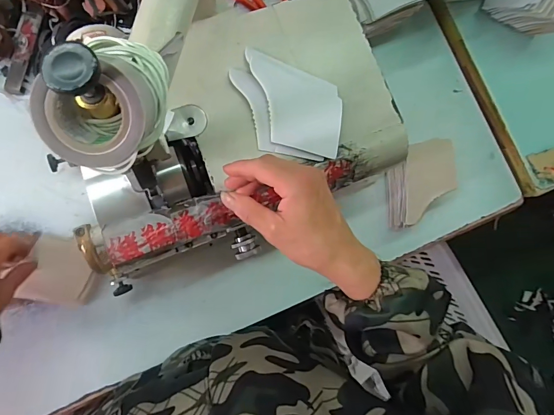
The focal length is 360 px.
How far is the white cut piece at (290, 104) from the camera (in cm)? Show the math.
Endpoints: (246, 49), (336, 157)
True size ~ 15.1 cm
Size in pixels = sqrt((336 - 246)**2 + (157 - 49)**2) = 141 px
Depth = focal length * true size / size in pixels = 360 * 15.1 / 141 = 38.6 cm
